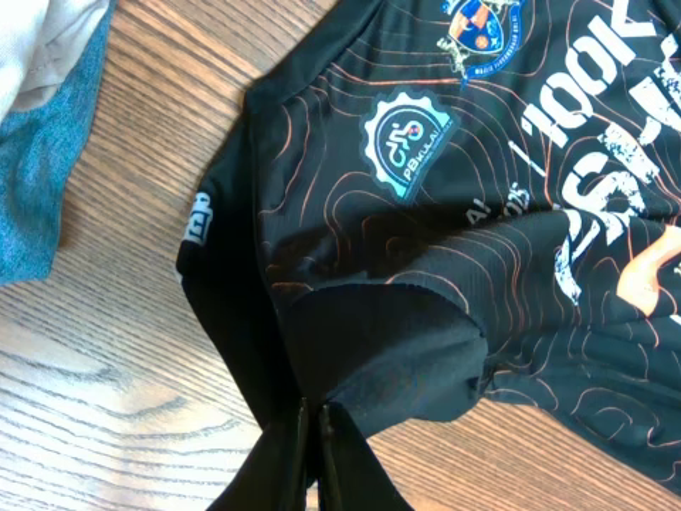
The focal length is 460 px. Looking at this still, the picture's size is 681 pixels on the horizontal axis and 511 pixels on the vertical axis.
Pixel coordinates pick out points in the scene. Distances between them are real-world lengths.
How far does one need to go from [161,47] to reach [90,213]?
0.267 ft

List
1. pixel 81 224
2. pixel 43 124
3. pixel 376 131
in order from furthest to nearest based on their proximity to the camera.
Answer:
pixel 376 131 → pixel 81 224 → pixel 43 124

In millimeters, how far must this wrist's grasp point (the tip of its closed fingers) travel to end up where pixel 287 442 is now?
24

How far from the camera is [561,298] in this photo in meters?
0.273

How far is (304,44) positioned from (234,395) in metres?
0.179

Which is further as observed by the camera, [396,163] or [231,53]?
[396,163]

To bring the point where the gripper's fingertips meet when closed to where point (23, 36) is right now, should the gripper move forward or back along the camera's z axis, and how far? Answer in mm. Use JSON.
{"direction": "forward", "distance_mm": 26}

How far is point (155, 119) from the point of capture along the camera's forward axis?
0.674ft

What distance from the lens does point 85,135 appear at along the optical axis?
19.4 centimetres

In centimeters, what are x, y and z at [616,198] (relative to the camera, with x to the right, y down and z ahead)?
(16.0, -3.3, 27.5)

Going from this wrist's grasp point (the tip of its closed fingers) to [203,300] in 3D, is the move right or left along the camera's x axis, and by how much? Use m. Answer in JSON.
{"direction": "left", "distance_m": 0.060}

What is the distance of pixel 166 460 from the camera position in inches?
9.37

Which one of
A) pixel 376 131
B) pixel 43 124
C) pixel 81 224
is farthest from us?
pixel 376 131

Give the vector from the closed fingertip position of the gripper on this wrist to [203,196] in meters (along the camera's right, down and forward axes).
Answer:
(-0.058, -0.062, 0.119)

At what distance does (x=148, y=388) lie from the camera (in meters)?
0.228

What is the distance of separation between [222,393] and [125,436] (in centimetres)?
5.3

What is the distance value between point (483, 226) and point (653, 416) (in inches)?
7.39

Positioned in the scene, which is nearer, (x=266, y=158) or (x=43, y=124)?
(x=43, y=124)

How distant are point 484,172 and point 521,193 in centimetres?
2.6

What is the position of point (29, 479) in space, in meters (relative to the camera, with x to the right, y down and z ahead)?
(-0.156, 0.112, 0.221)

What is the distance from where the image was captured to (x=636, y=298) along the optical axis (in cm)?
29.0

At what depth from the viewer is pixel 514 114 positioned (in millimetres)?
247

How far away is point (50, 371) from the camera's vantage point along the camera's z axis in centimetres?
21.4

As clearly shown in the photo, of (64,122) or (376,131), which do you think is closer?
(64,122)

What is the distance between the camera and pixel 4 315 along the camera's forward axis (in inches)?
8.02

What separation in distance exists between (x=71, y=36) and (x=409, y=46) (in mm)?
148

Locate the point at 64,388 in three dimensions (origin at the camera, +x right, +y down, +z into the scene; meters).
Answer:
(-0.135, 0.065, 0.217)
